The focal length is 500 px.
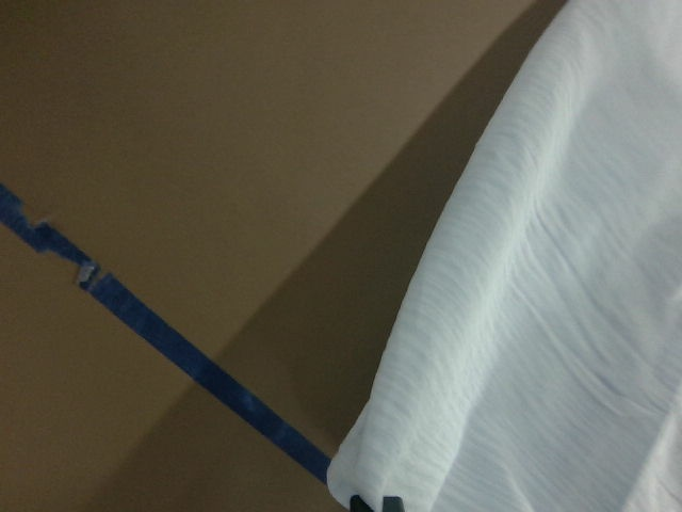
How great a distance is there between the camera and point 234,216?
19.8 centimetres

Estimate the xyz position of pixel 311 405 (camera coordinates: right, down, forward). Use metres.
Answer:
(-0.013, 0.062, 0.210)

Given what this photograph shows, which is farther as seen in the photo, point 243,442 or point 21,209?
point 243,442

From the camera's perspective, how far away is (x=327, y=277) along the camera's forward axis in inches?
8.32

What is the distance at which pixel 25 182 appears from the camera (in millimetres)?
173

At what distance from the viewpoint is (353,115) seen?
0.700ft

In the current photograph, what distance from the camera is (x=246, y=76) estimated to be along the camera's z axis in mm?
198

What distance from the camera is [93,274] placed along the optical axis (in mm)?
180

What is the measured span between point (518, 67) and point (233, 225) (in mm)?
157

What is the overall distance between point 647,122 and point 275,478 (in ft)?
0.848

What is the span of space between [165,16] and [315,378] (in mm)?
154

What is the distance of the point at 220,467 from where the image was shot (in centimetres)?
19.7

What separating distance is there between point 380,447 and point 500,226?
10.4cm

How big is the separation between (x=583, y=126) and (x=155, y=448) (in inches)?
9.69

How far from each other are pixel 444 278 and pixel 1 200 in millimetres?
162

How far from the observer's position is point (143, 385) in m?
0.186

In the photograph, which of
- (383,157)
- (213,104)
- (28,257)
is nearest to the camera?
(28,257)

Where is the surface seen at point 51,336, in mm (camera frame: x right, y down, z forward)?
(-103, 28, 176)

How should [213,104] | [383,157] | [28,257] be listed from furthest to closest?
[383,157] > [213,104] > [28,257]

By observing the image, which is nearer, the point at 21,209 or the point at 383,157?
the point at 21,209

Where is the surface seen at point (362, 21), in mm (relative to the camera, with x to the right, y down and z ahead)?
(9, -102, 214)

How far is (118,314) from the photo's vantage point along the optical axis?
183 millimetres

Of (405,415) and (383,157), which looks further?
(383,157)
